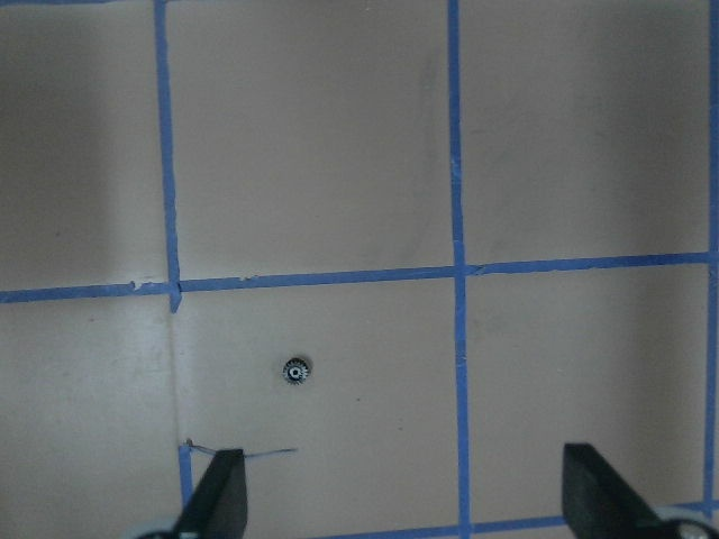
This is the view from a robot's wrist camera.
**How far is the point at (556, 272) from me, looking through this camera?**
Around 46.9 cm

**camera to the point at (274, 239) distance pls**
Around 44.7 cm

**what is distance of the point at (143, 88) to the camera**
Around 42.9 cm

